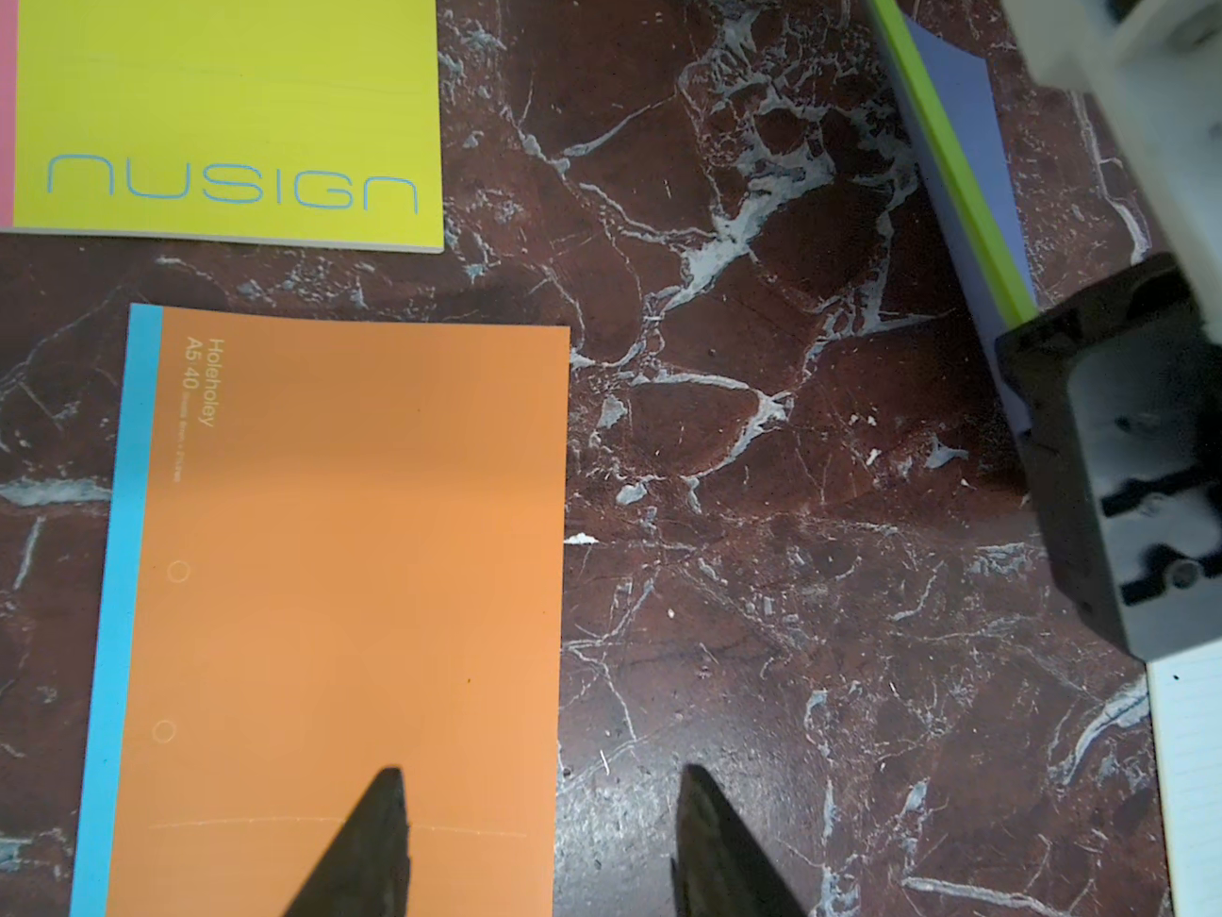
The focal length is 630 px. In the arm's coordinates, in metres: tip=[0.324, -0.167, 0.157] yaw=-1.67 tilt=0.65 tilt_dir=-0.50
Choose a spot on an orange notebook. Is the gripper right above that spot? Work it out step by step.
Orange notebook: pixel (330, 587)
Spot straight below the gripper: (435, 643)
Gap right in the image ≈ -0.034 m
Gap up in the image ≈ 0.018 m
Image right, in the arm's axes = (cos(yaw), sin(yaw)) = (cos(-1.67), sin(-1.67)) = (-0.099, -0.995)
Image up, in the arm's axes = (-sin(yaw), cos(yaw)) = (0.995, -0.099)
Move = gap right × image right + gap up × image up = -0.034 × (-0.099, -0.995) + 0.018 × (0.995, -0.099) = (0.021, 0.032) m
New position = tip + move = (0.324, -0.167) + (0.021, 0.032) = (0.345, -0.135) m
Distance to move = √(0.021² + 0.032²) = 0.038 m
Lined up (within 0.02 m)? 0.038 ≥ 0.02, so no
